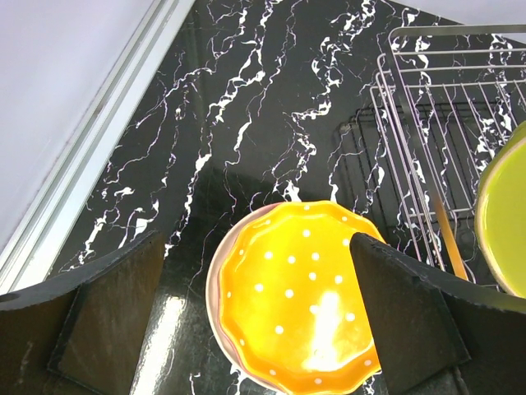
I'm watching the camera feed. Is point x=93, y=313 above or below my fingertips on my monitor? Below
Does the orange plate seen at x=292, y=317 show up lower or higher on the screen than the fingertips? Lower
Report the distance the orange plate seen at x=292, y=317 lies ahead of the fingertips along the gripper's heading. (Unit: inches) 1.6 in
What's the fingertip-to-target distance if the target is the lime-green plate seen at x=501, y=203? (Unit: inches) 8.8 in
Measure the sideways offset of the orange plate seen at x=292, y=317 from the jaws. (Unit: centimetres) Right 3.2 cm
